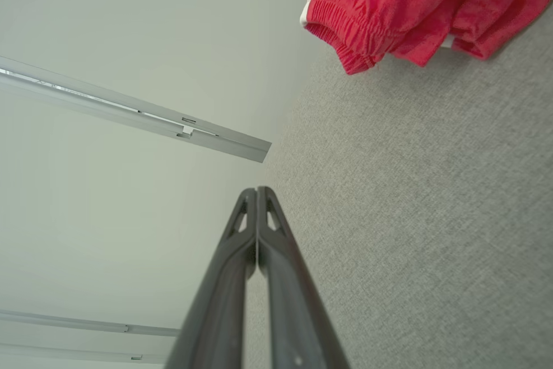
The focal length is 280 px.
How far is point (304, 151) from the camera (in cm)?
30.9
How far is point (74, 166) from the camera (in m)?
0.772
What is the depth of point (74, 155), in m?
0.752
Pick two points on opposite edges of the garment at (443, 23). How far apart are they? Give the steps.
Physical size ≈ 13.8 cm
Endpoints: (303, 23), (530, 23)
Size in pixels = 530 − 303 = 227 px
